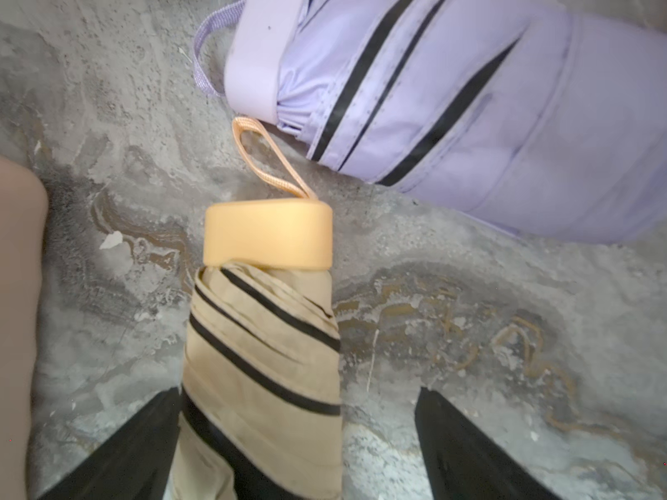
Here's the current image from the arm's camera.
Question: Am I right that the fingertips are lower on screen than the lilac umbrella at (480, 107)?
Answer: yes

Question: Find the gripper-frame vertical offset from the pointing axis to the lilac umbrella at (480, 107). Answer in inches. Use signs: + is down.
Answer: -3.4

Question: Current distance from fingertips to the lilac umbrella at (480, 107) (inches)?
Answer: 4.2

